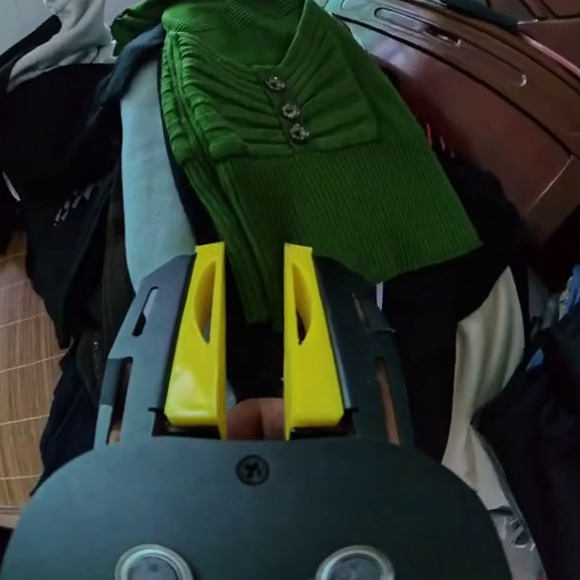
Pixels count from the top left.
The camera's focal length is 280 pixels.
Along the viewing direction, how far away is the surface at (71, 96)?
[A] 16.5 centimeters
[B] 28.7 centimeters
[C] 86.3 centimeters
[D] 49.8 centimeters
B
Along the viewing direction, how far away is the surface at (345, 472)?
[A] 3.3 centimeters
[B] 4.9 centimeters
B
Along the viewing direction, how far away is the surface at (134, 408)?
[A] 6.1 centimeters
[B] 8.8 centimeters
A
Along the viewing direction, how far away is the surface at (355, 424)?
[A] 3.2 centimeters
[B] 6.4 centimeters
B
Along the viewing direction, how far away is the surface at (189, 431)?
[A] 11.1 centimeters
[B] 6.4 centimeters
B
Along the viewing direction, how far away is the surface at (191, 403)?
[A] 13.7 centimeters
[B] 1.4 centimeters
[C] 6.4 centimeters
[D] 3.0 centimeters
C
